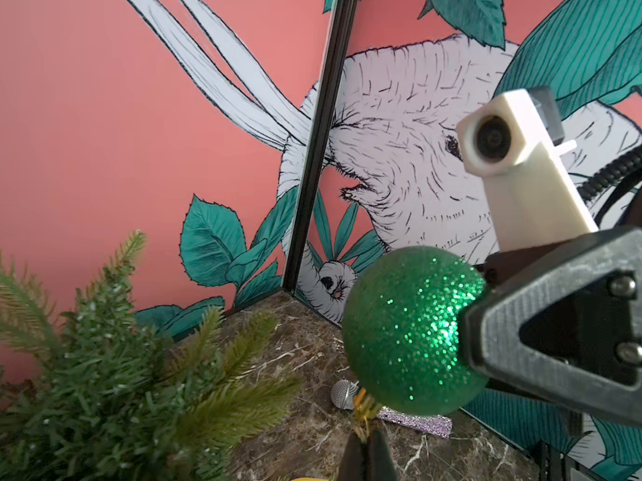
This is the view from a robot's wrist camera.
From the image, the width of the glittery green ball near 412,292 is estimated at 3.6 cm.
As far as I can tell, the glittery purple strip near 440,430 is 61.4 cm from the camera.
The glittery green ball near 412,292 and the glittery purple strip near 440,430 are 61.1 cm apart.
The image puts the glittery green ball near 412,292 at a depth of 9.3 cm.
